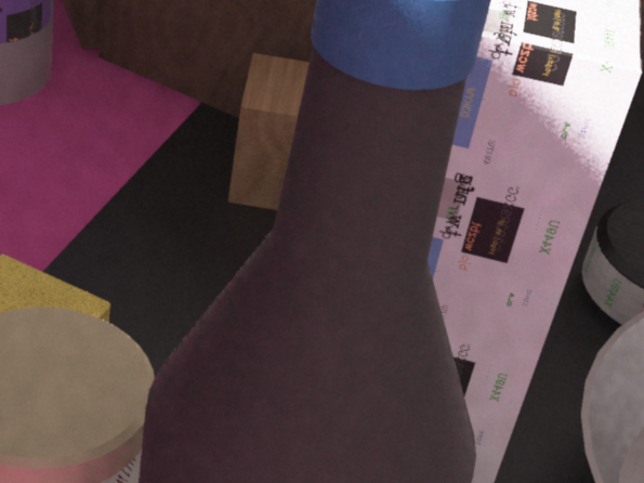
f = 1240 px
Give the depth of the jar at (35,414) relative to the camera.
A) 50.1 centimetres B) 33.8 centimetres C) 15.3 centimetres D) 22.7 centimetres
B) 33.8 centimetres
Of the spot at pixel (429,457) and the spot at pixel (460,223), which is a longer way from the camera?
A) the spot at pixel (429,457) B) the spot at pixel (460,223)
B) the spot at pixel (460,223)
Which is farther out, the spot at pixel (594,25) or the spot at pixel (136,2)?
A) the spot at pixel (136,2) B) the spot at pixel (594,25)
A) the spot at pixel (136,2)
Estimate how far the spot at pixel (460,223) lies from the spot at pixel (429,457) in the physical scene.
A) 9.7 centimetres B) 17.8 centimetres
B) 17.8 centimetres
The spot at pixel (293,429) is less than 10 centimetres from camera, true?
A) No B) Yes
A) No
Estimate how far the jar at (35,414) lies from the spot at pixel (508,217) in the physical scene.
A) 4.6 centimetres B) 8.9 centimetres C) 17.4 centimetres
C) 17.4 centimetres
Tell me the distance between the camera and the spot at pixel (508,217).
A) 73.8 centimetres B) 225.6 centimetres C) 129.0 centimetres D) 42.2 centimetres
D) 42.2 centimetres
